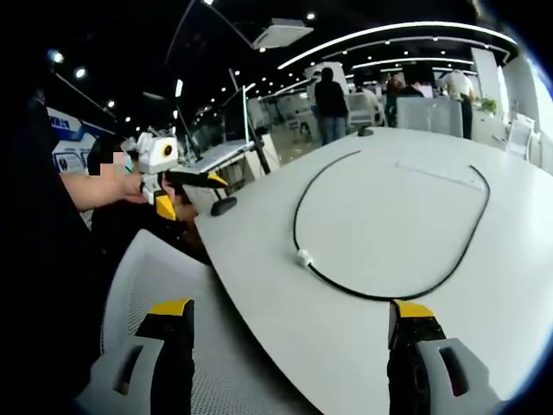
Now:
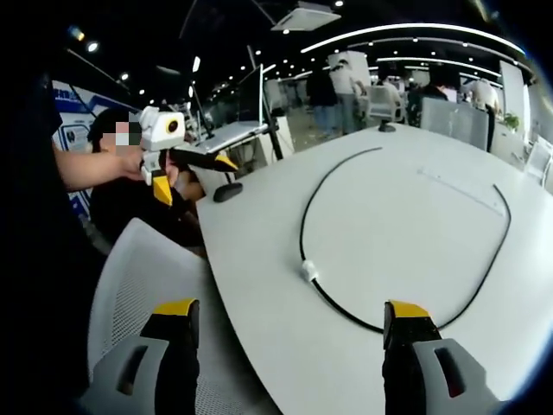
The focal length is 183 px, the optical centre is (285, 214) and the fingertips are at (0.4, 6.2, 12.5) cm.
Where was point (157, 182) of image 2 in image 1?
[160, 201]
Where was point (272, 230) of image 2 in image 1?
[268, 231]
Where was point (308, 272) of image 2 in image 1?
[303, 259]
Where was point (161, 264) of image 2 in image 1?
[170, 270]
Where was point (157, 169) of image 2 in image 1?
[158, 190]
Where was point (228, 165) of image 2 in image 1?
[220, 182]
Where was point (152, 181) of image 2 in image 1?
[155, 200]
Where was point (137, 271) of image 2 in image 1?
[149, 278]
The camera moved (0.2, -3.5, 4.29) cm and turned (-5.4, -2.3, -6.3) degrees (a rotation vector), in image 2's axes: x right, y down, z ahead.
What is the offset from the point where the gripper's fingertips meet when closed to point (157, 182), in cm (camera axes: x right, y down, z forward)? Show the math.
In image 1: (160, 201)
Lens distortion: too large to triangulate
Depth: about 20.7 cm
Right of the camera: about -17.7 cm
Down from the camera: about -4.4 cm
From the fingertips = (right, down, depth) - fingertips = (-17.7, -4.4, 20.7) - (0.4, 6.2, 12.5) = (-18.1, -10.6, 8.2) cm
Between the fingers? no
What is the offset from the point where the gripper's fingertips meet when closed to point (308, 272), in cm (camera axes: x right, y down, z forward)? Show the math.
In image 1: (303, 259)
Lens distortion: small
With the camera's turn undone = (303, 259) rotated by (5.4, 2.3, 6.3) degrees = (306, 243)
Shift in y = 243 - 272 = -29 px
Pixels from centre = 243 - 214 = 29 px
Depth = (focal length * move down - pixels from centre * move ahead) / shift = (183 * (-3.5) - 29 * 4.29) / (-29) = (-640.5 - 124.41) / (-29) = -764.91 / (-29) = 26.4 cm
Right of the camera: about 3.4 cm
Down from the camera: about 8.7 cm
From the fingertips = (right, down, depth) - fingertips = (3.4, 8.7, 26.4) - (0.4, 6.2, 12.5) = (3.0, 2.5, 13.9) cm
Between the fingers? no
